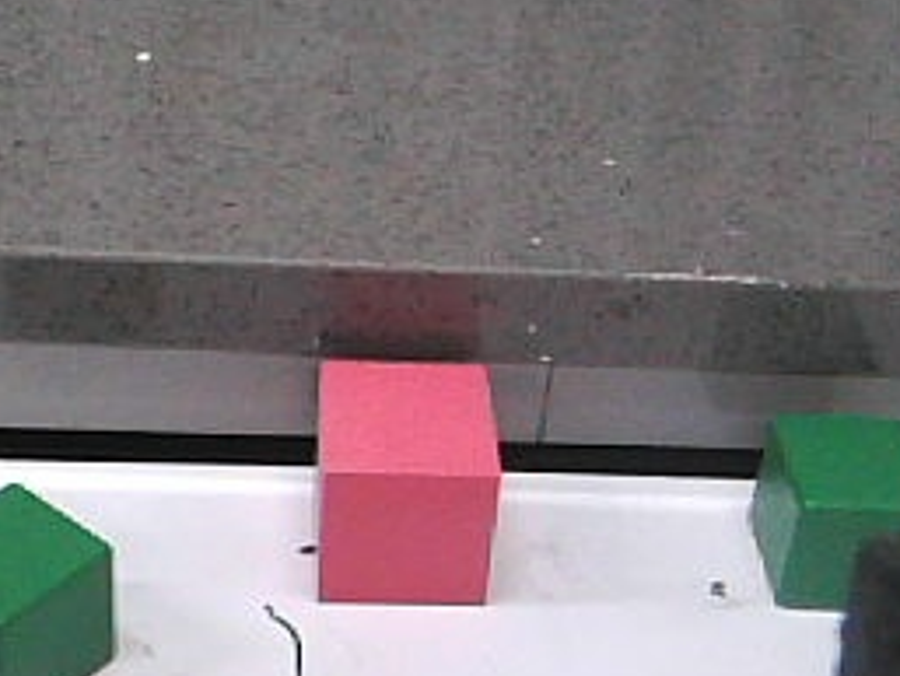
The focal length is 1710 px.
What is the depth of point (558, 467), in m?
0.660
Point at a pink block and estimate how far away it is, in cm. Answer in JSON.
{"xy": [411, 446], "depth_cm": 57.4}
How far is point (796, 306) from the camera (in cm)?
61.1
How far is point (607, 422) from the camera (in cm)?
64.8
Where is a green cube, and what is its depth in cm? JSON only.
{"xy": [5, 586], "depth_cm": 52.7}
